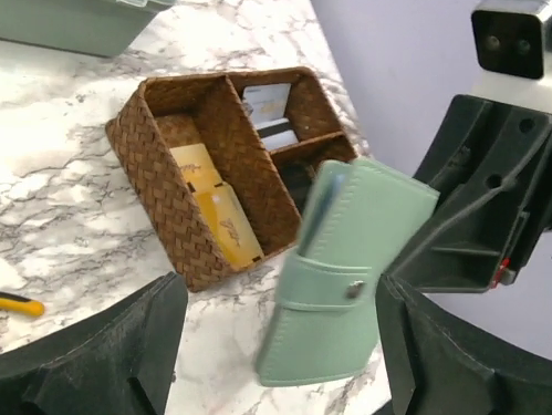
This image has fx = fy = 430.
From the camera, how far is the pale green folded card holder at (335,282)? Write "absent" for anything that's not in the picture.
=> about 178 mm
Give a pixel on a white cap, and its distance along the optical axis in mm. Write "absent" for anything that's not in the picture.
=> absent
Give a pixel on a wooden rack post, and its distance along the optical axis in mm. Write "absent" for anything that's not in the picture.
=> absent
